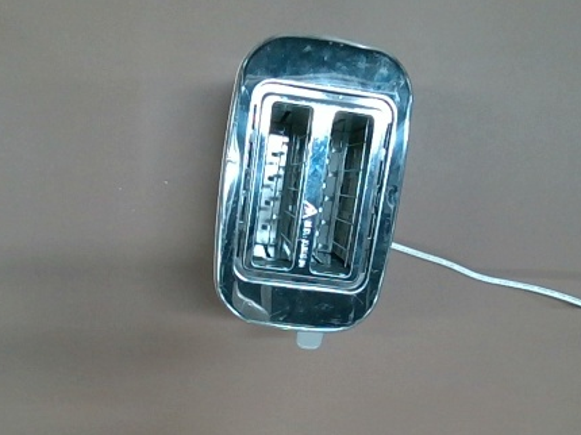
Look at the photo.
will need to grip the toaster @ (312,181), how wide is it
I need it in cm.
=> It measures about 15.4 centimetres.
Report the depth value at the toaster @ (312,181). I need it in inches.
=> It's about 18.0 inches away.
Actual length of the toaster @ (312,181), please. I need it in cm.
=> Maybe 24.5 centimetres.
